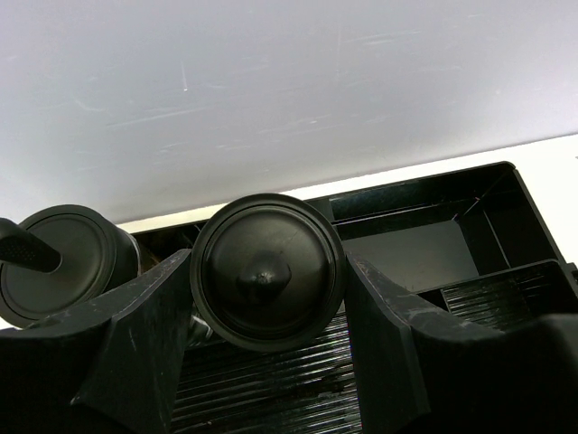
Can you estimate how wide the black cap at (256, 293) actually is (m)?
About 0.053m across.

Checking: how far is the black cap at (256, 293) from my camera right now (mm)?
Somewhere near 117mm.

